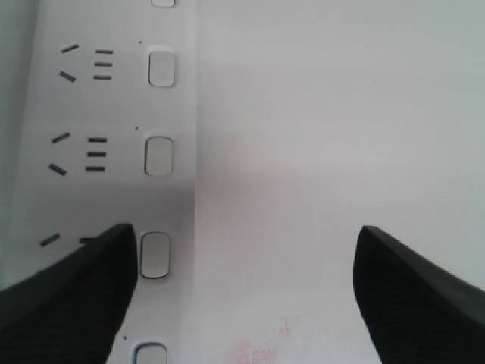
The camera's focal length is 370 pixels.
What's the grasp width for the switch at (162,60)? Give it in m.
0.012m
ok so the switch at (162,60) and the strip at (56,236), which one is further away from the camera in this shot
The switch
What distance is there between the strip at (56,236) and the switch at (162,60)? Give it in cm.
8.8cm
